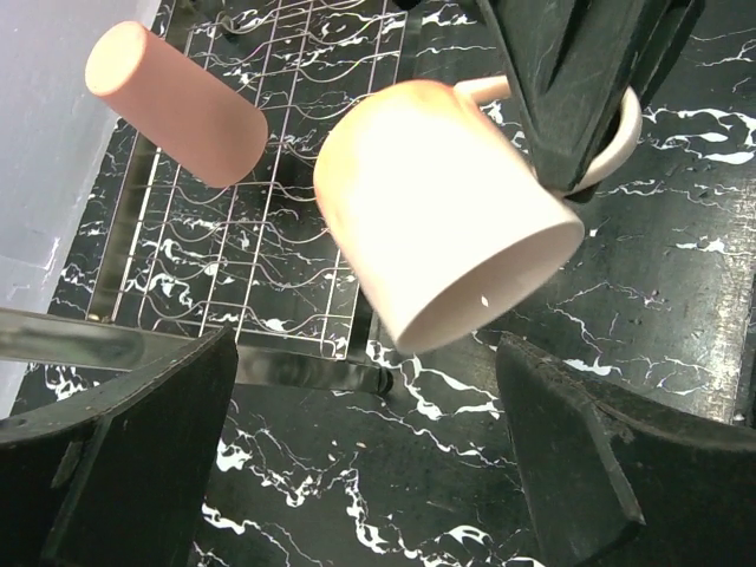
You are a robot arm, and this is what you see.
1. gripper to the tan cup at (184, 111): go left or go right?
Left.
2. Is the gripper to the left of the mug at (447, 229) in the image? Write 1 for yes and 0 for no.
1
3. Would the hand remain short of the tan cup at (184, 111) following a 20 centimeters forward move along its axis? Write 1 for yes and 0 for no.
1
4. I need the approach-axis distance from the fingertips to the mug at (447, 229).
About 3.4 centimeters.
